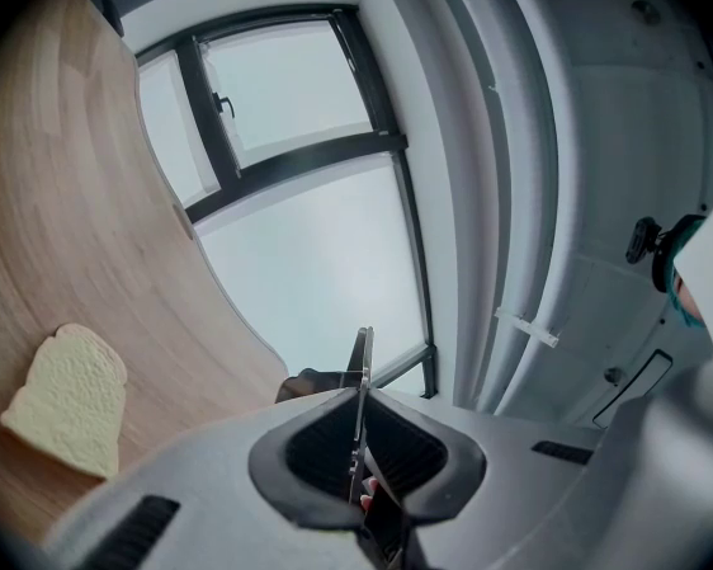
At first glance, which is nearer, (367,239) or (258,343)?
(258,343)

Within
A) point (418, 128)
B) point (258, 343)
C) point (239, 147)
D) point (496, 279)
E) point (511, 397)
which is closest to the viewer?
point (258, 343)

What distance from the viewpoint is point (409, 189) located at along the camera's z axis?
1.059 meters

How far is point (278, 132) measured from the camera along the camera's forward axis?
0.739 metres

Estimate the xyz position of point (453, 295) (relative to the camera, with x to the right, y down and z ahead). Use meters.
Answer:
(0.623, 0.061, 1.147)

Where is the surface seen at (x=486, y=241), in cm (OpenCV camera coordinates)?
(78.5, -27.0, 101.9)

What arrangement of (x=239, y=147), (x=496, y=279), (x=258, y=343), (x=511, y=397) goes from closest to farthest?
(x=258, y=343), (x=239, y=147), (x=496, y=279), (x=511, y=397)

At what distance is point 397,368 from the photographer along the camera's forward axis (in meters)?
1.588

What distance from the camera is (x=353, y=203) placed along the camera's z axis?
1017mm

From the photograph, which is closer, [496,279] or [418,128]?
[418,128]

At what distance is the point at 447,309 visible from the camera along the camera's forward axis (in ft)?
4.190

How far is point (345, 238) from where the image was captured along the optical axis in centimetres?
106.5

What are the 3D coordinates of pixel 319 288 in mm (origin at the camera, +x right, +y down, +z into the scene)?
(-218, 22, 1103)

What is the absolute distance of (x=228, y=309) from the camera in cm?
52.8

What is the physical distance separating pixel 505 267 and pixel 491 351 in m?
0.781

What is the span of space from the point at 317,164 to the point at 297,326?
892 mm

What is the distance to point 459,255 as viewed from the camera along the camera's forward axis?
3.262ft

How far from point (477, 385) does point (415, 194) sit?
6.399 feet

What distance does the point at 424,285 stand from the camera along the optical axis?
4.516ft

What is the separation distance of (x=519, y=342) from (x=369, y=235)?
132.3 centimetres

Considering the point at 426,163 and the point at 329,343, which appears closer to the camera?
the point at 426,163

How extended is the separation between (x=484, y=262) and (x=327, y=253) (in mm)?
977

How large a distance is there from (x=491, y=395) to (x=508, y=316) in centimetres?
103.1
